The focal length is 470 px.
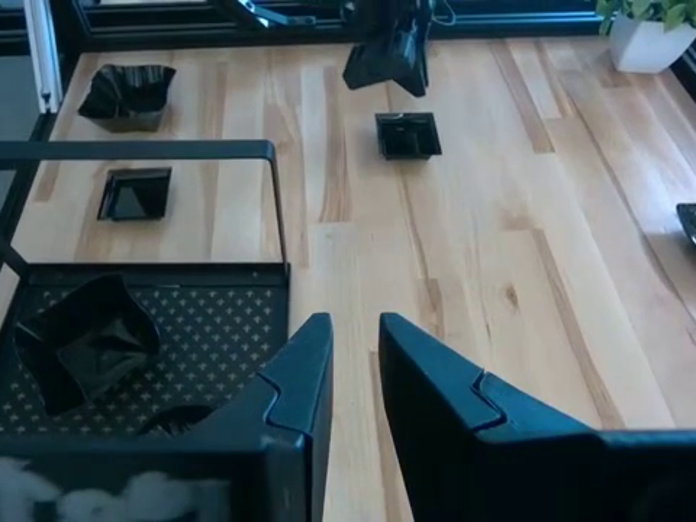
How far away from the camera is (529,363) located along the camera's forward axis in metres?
0.377

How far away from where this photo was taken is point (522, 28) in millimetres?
612

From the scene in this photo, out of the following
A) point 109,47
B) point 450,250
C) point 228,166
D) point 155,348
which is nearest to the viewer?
point 155,348

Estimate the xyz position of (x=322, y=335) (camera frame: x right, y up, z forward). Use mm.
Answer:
(-5, -15, 92)

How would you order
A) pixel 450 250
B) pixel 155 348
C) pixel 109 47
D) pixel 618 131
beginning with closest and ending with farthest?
pixel 155 348
pixel 450 250
pixel 618 131
pixel 109 47

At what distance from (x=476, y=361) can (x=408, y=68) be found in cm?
23.5

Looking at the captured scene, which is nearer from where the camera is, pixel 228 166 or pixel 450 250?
pixel 450 250

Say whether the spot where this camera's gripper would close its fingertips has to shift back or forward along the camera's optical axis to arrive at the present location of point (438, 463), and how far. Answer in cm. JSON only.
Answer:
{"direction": "back", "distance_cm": 3.6}

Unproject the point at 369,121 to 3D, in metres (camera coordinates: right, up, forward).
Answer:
(0.022, 0.155, 0.523)

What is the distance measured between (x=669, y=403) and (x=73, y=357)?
45.6 cm

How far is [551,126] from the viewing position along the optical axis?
0.528 m

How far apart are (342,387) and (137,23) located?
536 millimetres

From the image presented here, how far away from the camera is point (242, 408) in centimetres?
6.4

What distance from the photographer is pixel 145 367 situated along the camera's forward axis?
1.175 feet

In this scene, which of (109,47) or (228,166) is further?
(109,47)

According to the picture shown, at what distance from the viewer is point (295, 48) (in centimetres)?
59.1

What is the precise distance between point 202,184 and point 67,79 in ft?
0.829

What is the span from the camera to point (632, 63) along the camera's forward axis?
573 mm

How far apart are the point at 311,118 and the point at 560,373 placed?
353 millimetres

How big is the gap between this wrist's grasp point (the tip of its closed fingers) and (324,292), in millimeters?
295

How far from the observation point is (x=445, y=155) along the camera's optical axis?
497mm

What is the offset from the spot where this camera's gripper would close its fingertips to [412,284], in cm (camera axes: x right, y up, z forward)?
(5.1, -0.2, 30.2)

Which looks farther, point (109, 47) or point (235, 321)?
point (109, 47)

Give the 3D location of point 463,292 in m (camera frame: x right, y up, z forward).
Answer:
(0.098, -0.027, 0.410)

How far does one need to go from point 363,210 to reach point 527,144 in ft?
0.657

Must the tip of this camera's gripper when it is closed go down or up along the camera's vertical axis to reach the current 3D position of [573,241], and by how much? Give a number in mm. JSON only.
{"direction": "up", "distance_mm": 36}

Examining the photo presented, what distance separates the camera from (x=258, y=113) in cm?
52.3
